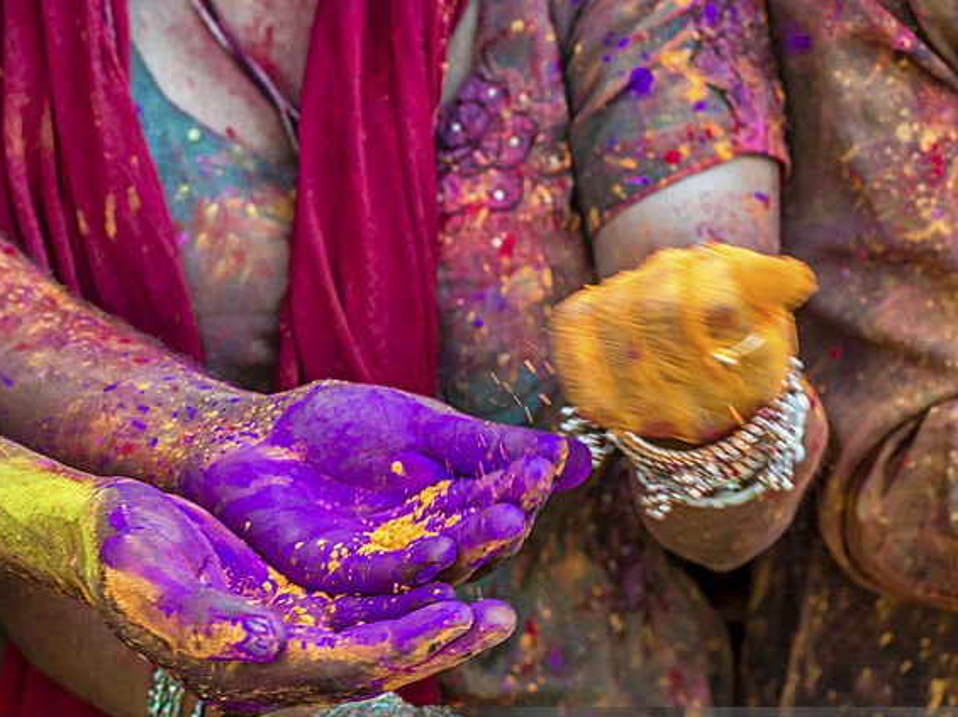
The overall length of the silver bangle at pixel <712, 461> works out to 64 millimeters.
